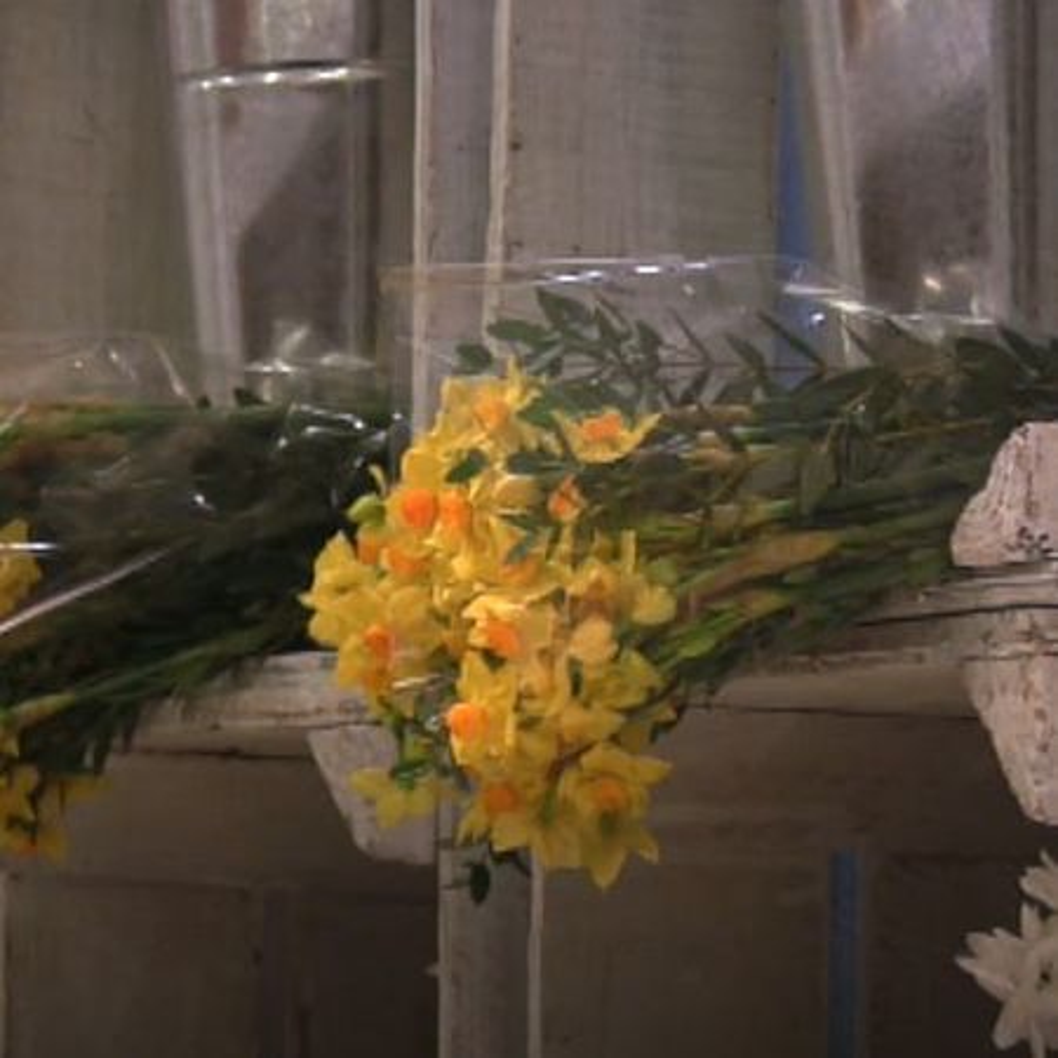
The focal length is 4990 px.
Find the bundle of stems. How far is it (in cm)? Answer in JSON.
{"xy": [777, 457], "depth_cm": 181.8}
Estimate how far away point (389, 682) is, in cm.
185.6
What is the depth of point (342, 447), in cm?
225.9
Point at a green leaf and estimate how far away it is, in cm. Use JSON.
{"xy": [814, 478], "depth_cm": 179.0}
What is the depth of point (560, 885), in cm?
210.2
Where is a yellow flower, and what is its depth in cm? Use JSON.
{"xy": [612, 807], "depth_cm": 180.8}
